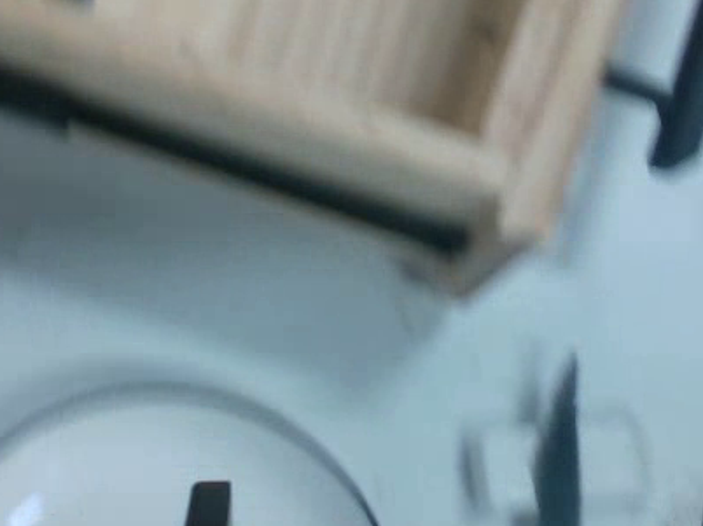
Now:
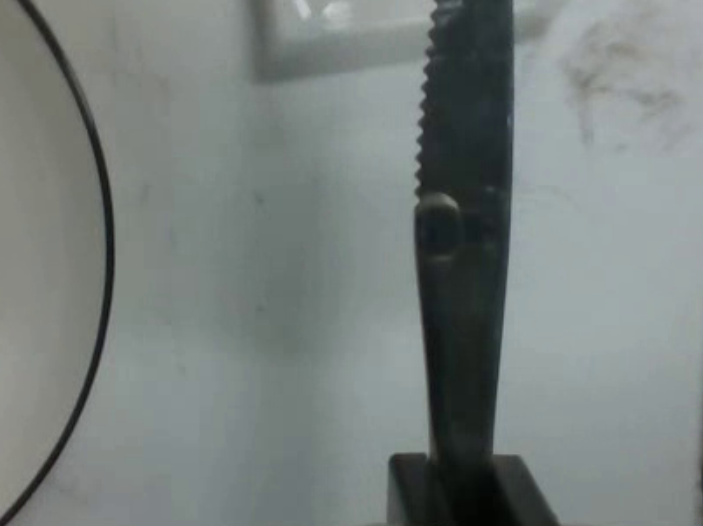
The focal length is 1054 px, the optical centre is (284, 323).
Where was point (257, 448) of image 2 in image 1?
out of view
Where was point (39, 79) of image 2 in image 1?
out of view
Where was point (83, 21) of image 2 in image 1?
[363, 491]
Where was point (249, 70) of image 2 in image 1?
[464, 523]
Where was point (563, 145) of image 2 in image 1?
out of view
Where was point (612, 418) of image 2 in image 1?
out of view
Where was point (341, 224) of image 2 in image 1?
out of view
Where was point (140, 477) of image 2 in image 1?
out of view
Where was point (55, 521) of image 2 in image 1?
out of view
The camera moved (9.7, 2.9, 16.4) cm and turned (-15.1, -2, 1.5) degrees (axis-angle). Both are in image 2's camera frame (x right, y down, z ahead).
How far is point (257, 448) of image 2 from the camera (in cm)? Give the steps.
Match in image 1: out of view, so can't triangulate
Estimated depth ≈ 27.7 cm
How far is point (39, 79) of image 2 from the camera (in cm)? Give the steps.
Match in image 1: out of view, so can't triangulate
Estimated depth ≈ 26.0 cm
